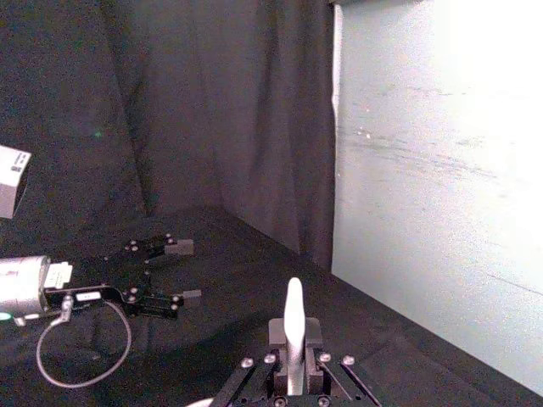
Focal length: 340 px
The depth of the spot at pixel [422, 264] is 76.4 centimetres.
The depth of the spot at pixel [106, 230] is 76.6 centimetres.
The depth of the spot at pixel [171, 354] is 40.3 centimetres.
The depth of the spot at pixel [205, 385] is 36.2 centimetres.
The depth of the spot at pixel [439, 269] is 73.2 centimetres.
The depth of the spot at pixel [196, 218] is 81.2 centimetres.
